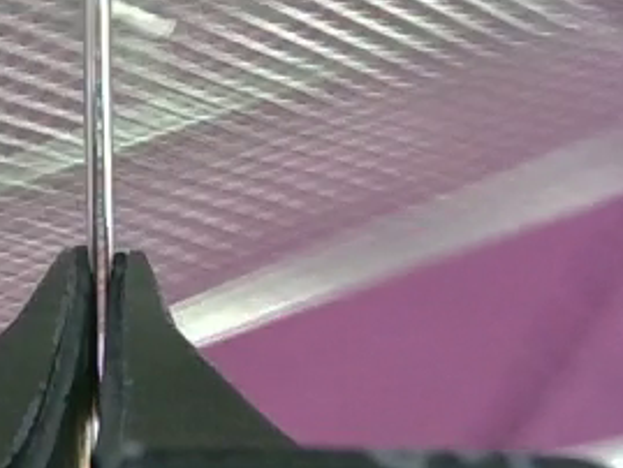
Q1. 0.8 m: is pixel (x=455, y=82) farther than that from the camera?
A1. no

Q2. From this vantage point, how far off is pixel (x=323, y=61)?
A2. 0.300 m

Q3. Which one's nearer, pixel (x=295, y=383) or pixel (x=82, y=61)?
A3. pixel (x=82, y=61)

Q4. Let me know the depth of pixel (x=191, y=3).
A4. 0.262 m

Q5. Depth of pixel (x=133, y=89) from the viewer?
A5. 0.271 m

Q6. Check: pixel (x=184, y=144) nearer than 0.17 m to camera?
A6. no

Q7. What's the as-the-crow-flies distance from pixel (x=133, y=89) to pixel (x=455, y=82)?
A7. 0.122 m

